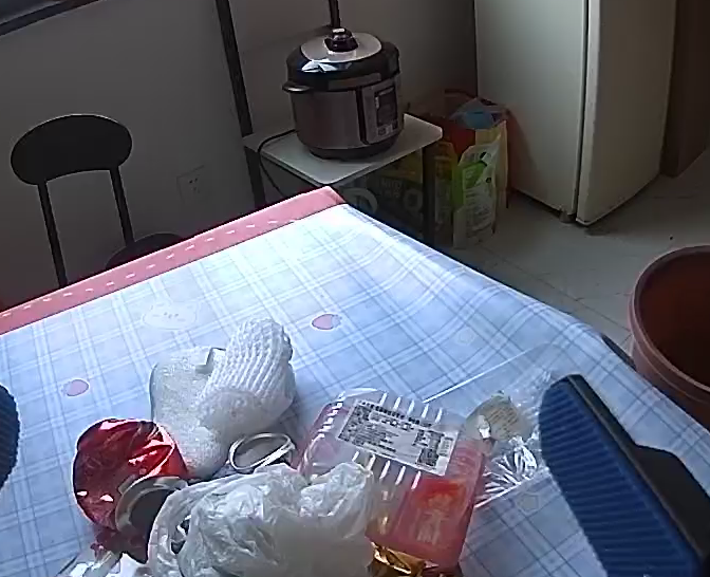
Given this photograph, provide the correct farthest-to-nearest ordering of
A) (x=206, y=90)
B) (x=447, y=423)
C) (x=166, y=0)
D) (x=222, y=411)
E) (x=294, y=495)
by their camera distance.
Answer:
1. (x=206, y=90)
2. (x=166, y=0)
3. (x=222, y=411)
4. (x=447, y=423)
5. (x=294, y=495)

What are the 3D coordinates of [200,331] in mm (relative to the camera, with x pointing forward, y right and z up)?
(687, -165, -48)

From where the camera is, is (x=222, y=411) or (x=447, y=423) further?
(x=222, y=411)

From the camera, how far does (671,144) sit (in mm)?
2070

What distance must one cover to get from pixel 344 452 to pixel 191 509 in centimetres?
11.0

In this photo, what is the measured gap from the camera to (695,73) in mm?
1943

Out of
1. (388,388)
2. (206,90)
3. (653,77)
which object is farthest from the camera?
(653,77)

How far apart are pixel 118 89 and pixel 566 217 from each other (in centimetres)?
139.7

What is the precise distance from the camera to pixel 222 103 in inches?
65.18

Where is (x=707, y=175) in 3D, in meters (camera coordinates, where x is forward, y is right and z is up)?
(2.122, 1.307, 0.369)

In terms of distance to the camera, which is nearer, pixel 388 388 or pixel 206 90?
pixel 388 388

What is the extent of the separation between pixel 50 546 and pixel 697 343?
0.792 m

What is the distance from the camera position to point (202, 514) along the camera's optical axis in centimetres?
38.7

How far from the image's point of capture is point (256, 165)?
5.865ft

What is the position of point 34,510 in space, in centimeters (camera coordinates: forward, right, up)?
(51.0, -27.9, -20.8)

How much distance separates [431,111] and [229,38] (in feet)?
2.495

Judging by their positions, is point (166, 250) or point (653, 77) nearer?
point (166, 250)

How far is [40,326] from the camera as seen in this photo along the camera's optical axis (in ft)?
2.331

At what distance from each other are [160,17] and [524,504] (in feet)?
4.540

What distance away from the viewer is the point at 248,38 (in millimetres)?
1608

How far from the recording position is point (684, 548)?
76mm

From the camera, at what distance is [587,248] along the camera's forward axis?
6.207ft

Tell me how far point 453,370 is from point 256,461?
0.214 metres
